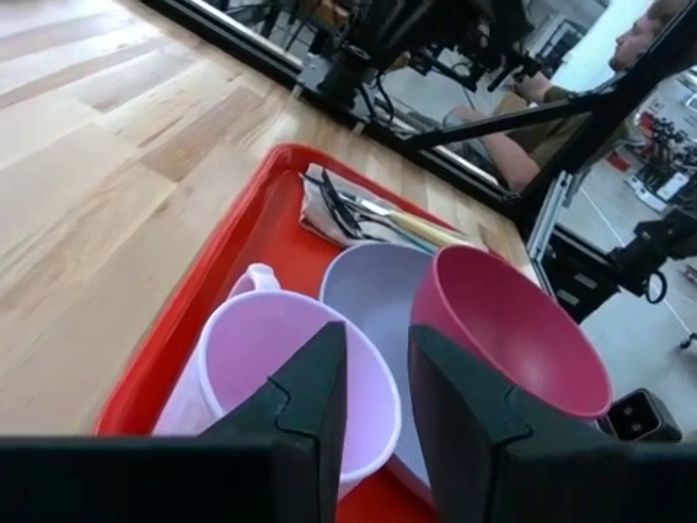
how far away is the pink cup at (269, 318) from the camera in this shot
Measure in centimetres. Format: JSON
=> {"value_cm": 21.2}
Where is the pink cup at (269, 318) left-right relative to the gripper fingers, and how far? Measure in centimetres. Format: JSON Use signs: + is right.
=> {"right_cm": -4.3}
